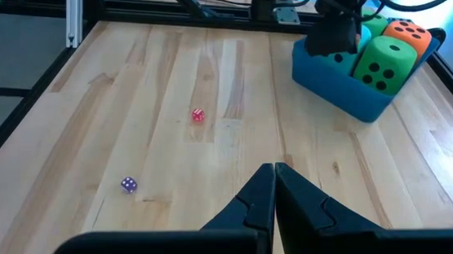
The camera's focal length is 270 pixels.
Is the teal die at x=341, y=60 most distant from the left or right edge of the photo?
left
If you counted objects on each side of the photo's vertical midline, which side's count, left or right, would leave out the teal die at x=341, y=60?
left
